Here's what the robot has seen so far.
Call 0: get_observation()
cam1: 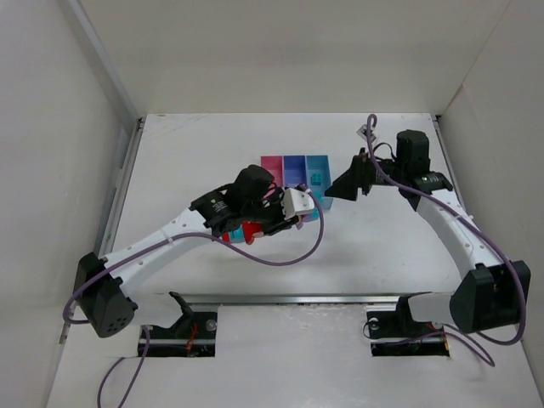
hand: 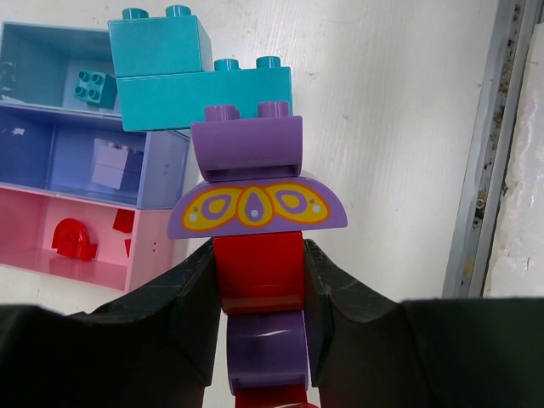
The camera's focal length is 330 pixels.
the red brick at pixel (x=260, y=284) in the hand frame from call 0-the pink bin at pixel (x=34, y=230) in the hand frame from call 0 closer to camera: The red brick
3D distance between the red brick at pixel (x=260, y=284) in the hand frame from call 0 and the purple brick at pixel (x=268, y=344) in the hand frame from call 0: 24 mm
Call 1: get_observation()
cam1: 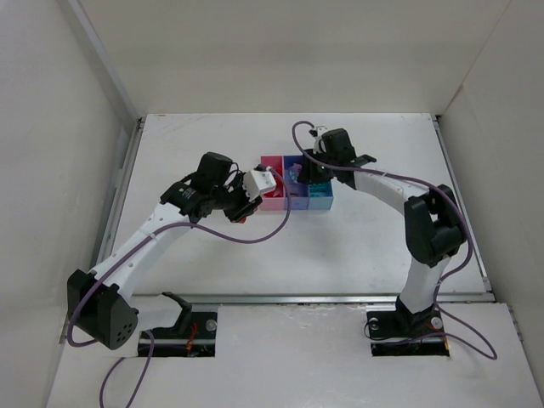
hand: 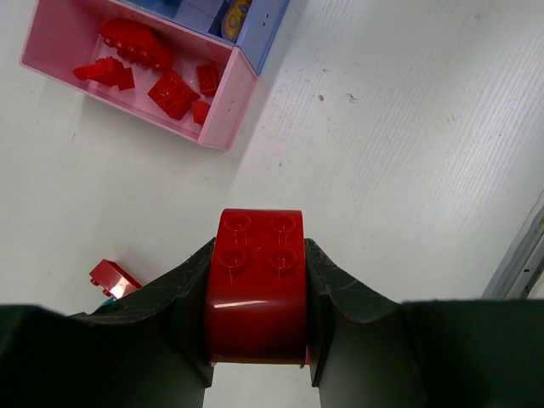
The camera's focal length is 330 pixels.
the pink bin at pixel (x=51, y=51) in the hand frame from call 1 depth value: 277 mm
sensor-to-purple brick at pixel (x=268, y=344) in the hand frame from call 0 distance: 126 mm
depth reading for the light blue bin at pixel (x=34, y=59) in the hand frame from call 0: 332 mm
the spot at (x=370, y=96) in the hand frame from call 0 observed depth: 316 mm
